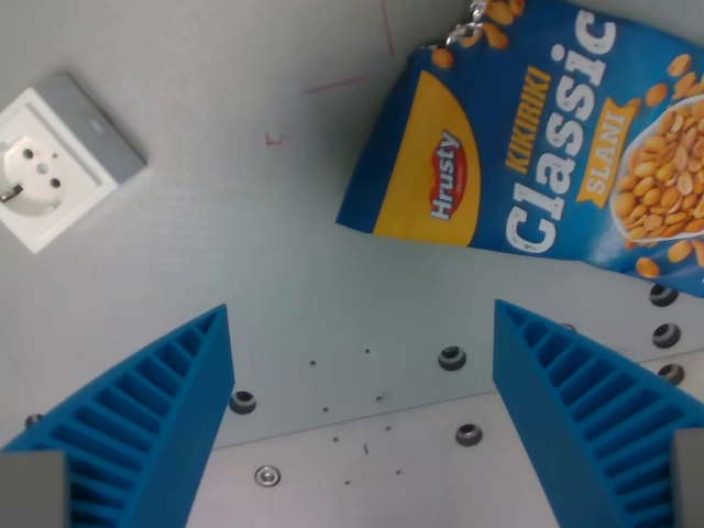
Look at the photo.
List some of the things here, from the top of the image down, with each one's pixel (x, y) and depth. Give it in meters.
blue peanut snack bag: [554, 129]; 0.344 m
white power socket: [59, 157]; 0.331 m

